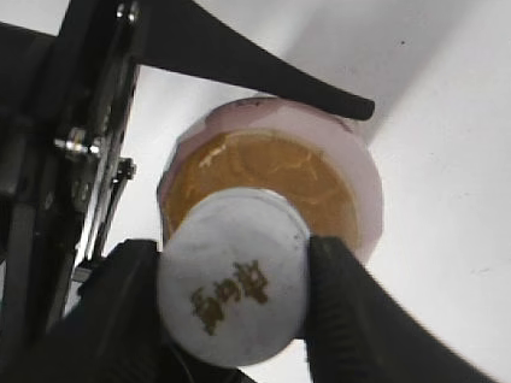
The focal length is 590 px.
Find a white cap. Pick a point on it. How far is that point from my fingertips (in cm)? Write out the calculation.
Where the fingertips would meet: at (235, 284), depth ~ 12.1 cm
White cap: at (235, 278), depth ~ 10.7 cm
Ahead = object depth - fingertip depth = 10.7 - 12.1 = -1.4 cm
Right of the fingertips ~ 0.0 cm
Down from the fingertips ~ -0.4 cm
Total distance = sqrt(ahead**2 + right**2 + down**2) = sqrt((-1.4)**2 + 0.0**2 + (-0.4)**2) = 1.5 cm
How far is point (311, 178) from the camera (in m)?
0.148
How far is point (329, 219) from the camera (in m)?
0.149
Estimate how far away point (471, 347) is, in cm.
32.4
